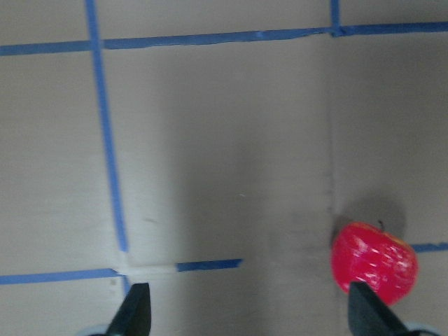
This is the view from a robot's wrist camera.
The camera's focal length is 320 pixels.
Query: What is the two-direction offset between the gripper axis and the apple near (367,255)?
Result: You'd move 12.7cm right and 4.4cm down.
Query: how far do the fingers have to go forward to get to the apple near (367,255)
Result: Something like 15.5cm.
